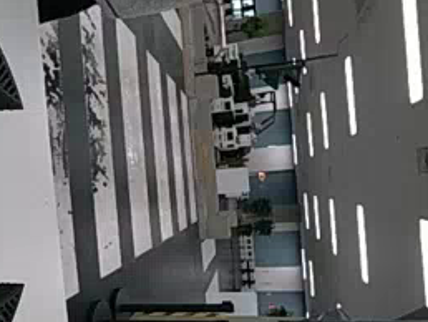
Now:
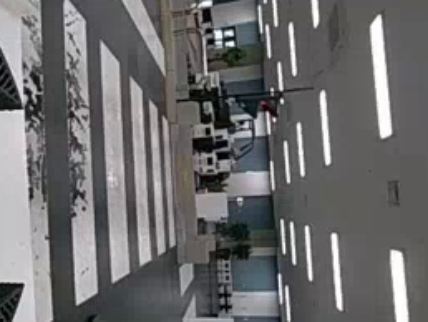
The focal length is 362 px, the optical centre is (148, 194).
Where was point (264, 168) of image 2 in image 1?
[286, 142]
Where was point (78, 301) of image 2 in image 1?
[103, 274]
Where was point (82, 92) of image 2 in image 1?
[98, 67]
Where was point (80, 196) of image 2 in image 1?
[101, 172]
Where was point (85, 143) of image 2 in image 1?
[103, 119]
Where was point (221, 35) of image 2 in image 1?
[240, 5]
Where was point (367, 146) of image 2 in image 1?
[395, 113]
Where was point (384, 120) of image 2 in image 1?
[414, 84]
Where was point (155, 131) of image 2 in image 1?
[173, 107]
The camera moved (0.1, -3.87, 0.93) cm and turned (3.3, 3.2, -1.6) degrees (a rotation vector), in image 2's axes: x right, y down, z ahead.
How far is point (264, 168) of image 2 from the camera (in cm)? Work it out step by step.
In image 1: (286, 142)
Lens distortion: small
With the camera's turn undone = (286, 142) rotated by (-3.3, -3.2, 1.6) degrees = (264, 167)
Disparity in y = 167 - 168 = -1 px, too small to triangulate
Depth ≈ 1242.7 cm
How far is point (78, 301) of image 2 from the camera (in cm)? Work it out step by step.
In image 1: (103, 274)
Lens distortion: small
With the camera's turn undone = (103, 274) rotated by (-3.3, -3.2, 1.6) degrees = (79, 295)
Disparity in y = 295 - 301 = -6 px, too small to triangulate
Depth ≈ 255.5 cm
